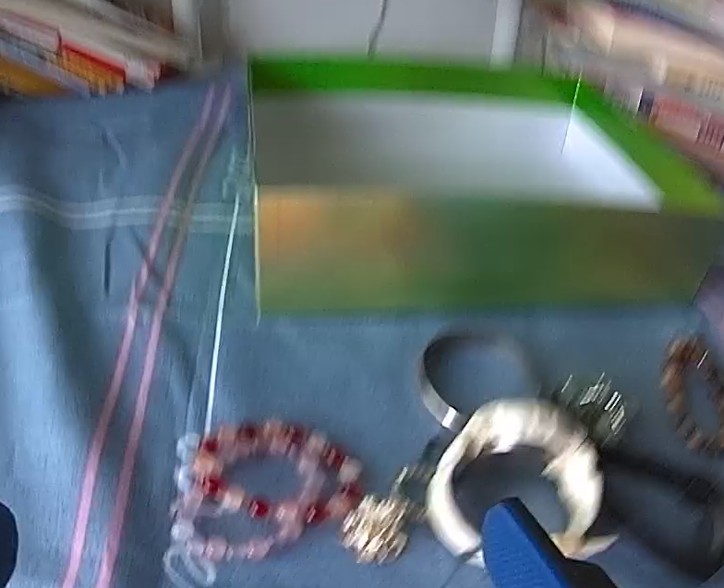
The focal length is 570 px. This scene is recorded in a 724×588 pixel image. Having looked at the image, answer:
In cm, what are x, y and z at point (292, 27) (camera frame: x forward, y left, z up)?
(62.3, 7.0, 31.9)

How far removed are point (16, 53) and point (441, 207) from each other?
0.457 m

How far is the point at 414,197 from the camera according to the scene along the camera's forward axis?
24.5 centimetres

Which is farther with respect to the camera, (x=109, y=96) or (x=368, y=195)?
(x=109, y=96)

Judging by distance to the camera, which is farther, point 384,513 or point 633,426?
point 633,426

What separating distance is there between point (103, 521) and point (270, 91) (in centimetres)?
32.3

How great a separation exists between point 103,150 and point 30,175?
63 millimetres

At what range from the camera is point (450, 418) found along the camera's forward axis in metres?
0.244

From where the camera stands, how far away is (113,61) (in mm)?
474

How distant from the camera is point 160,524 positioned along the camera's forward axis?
191 mm

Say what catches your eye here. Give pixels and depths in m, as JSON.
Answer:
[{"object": "green box", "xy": [470, 198], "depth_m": 0.249}]

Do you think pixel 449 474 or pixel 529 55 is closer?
pixel 449 474

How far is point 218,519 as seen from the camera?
198 millimetres

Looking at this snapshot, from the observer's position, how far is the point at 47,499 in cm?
18.9

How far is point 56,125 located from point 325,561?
0.439 meters

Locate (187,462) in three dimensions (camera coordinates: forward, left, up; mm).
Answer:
(214, 70, -68)

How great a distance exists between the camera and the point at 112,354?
253 mm

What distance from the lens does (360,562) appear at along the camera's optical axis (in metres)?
0.192
